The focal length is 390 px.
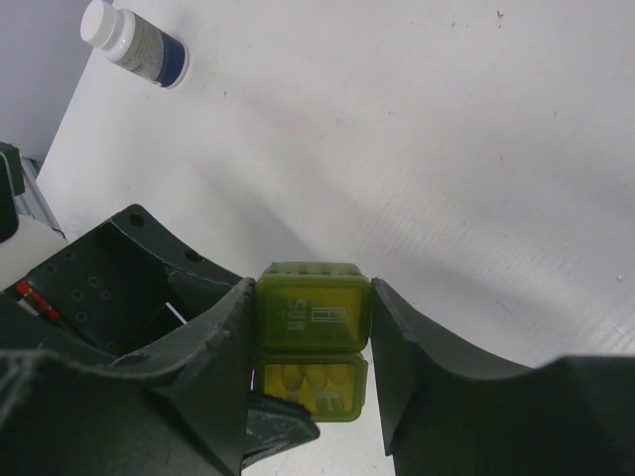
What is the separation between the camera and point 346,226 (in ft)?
0.903

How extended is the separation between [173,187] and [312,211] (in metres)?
0.175

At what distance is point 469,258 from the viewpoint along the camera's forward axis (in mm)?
228

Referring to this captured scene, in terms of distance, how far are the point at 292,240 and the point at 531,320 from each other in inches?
6.70

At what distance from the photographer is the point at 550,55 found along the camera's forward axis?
217mm

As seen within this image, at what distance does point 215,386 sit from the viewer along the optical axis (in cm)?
8.2

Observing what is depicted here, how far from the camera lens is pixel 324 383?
0.439 ft

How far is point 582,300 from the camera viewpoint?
196 mm

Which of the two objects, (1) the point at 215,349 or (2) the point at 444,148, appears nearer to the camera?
(1) the point at 215,349

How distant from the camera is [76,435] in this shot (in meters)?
0.041

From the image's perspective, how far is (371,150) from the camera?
0.272 m

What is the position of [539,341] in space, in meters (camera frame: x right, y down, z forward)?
(0.117, 0.054, 0.204)

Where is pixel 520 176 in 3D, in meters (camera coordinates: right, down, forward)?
(0.115, -0.037, 0.218)

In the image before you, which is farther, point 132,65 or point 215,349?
point 132,65

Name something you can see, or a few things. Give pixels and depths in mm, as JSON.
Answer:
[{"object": "olive-green container box", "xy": [315, 312], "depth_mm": 131}]

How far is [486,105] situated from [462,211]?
0.218 feet

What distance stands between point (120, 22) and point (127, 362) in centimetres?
38.0

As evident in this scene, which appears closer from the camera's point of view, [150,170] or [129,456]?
[129,456]
